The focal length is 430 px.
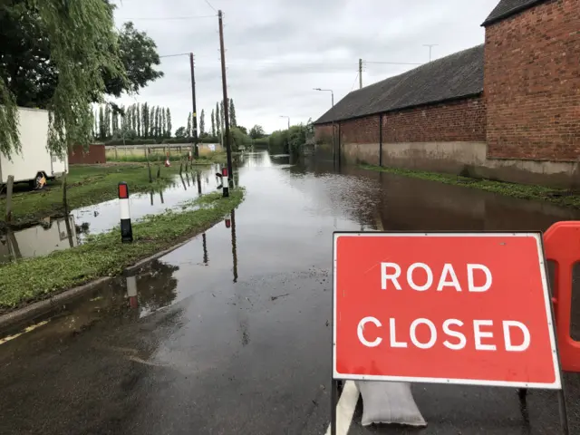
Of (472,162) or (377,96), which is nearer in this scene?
(472,162)

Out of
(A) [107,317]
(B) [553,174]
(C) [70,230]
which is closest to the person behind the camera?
(A) [107,317]

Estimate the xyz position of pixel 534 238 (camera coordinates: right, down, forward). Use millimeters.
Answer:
(1511, 132, 2668)

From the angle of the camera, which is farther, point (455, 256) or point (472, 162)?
point (472, 162)

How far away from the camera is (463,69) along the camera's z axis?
22.8 m

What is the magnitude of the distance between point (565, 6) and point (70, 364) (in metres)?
15.4

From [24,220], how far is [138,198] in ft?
15.2

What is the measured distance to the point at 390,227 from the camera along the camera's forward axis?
28.5 feet

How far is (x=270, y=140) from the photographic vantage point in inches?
3086

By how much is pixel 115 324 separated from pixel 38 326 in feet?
2.46

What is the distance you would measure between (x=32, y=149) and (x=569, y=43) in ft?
60.9

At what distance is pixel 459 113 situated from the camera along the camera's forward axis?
1939 centimetres

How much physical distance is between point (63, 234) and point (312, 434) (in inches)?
329

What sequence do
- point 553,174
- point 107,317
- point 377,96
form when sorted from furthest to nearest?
point 377,96
point 553,174
point 107,317

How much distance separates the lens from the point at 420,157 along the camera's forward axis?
23.1m

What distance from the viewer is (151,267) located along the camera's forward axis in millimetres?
6305

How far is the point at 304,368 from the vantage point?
333 cm

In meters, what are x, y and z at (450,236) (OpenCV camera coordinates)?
(1.02, 0.12, 2.74)

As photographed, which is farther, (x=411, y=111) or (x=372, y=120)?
(x=372, y=120)

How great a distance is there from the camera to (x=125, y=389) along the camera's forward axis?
3102 millimetres

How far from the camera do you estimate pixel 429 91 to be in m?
23.8

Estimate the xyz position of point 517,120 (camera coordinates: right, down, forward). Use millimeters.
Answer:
(7958, -3402, 15055)

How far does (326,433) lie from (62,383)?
2011 mm
